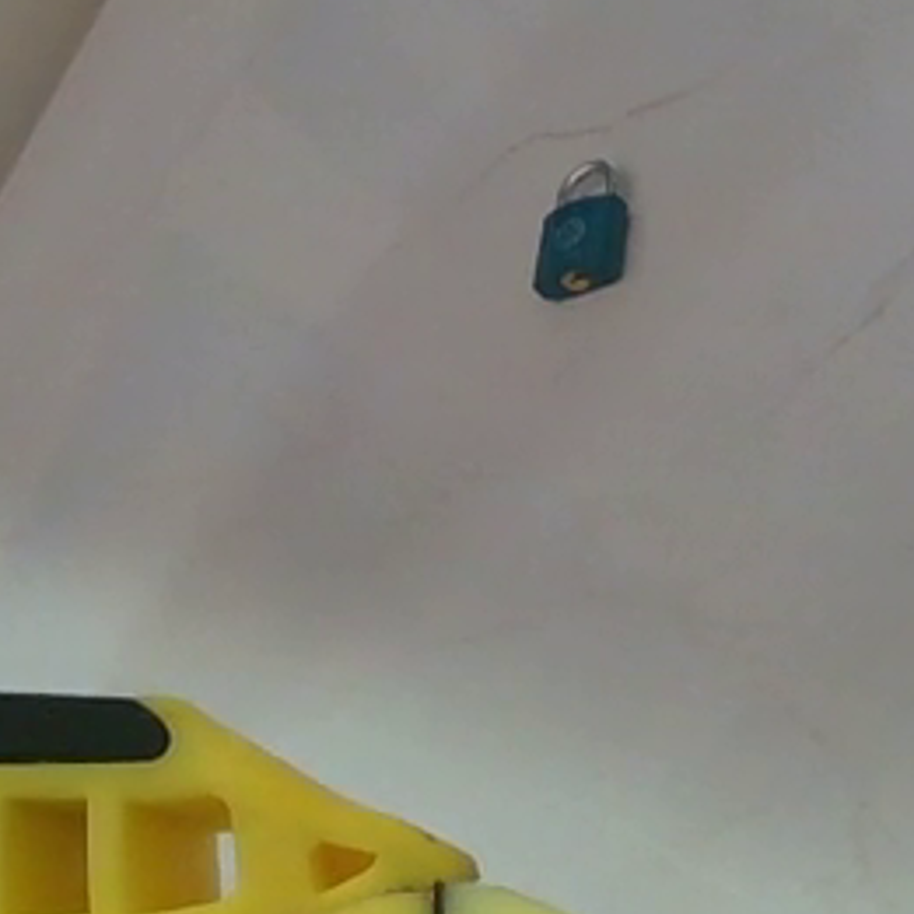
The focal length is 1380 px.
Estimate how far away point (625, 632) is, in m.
0.310
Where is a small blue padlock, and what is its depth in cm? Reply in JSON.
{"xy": [583, 239], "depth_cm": 37.0}
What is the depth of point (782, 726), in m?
0.272
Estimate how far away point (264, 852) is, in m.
0.132
